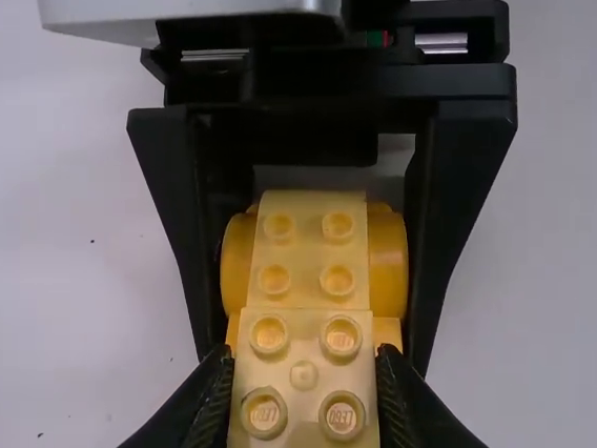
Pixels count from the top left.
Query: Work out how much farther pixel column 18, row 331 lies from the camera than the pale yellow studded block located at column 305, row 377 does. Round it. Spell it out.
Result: seven centimetres
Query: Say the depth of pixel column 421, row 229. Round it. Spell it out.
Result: ten centimetres
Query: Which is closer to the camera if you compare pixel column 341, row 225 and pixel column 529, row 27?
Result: pixel column 341, row 225
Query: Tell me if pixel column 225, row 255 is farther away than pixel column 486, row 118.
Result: yes
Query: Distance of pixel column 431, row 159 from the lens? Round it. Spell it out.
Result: ten centimetres
